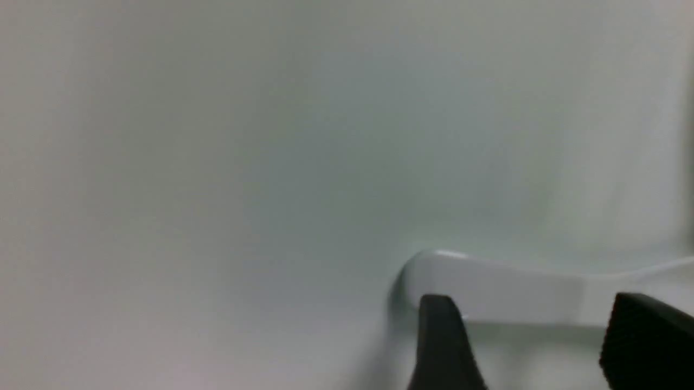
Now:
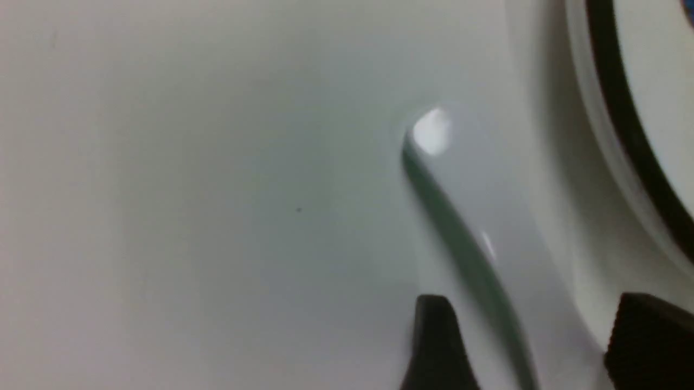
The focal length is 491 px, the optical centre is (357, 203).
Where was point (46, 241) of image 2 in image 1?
out of view
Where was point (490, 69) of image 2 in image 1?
out of view
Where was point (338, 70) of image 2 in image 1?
out of view
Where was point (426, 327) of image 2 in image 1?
on the gripper
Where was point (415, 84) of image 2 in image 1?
out of view
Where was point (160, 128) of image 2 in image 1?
out of view
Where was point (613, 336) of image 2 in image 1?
on the gripper
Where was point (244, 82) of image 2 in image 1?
out of view
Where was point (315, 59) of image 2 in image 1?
out of view
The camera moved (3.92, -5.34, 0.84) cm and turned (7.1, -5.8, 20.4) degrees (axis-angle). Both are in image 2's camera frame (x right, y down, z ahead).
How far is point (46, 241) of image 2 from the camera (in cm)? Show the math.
Same point in image 1: out of view, so can't triangulate
Estimated depth ≈ 9.5 cm
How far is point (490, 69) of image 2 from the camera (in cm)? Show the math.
Same point in image 1: out of view, so can't triangulate
Estimated depth ≈ 11.5 cm
